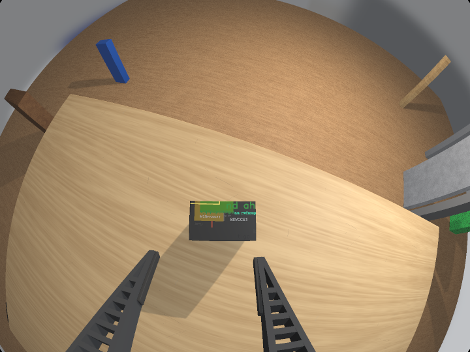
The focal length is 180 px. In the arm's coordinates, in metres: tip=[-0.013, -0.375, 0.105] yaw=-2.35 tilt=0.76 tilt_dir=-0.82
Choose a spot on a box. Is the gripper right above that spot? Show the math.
Box: pixel (222, 221)
Where the gripper would land if lowered vertically: (216, 243)
Gap right in the image ≈ 0.011 m
Gap up in the image ≈ 0.032 m
Image right, in the arm's axes = (cos(yaw), sin(yaw)) = (cos(-2.35), sin(-2.35)) = (-0.703, -0.711)
Image up, in the arm's axes = (-sin(yaw), cos(yaw)) = (0.711, -0.703)
Move = gap right × image right + gap up × image up = 0.011 × (-0.703, -0.711) + 0.032 × (0.711, -0.703) = (0.015, -0.030) m
Target = tip + move = (-0.013, -0.375) + (0.015, -0.030) = (0.002, -0.405) m
Distance to move = √(0.015² + (-0.030)²) = 0.034 m
Lined up (within 0.02 m)? 0.034 ≥ 0.02, so no
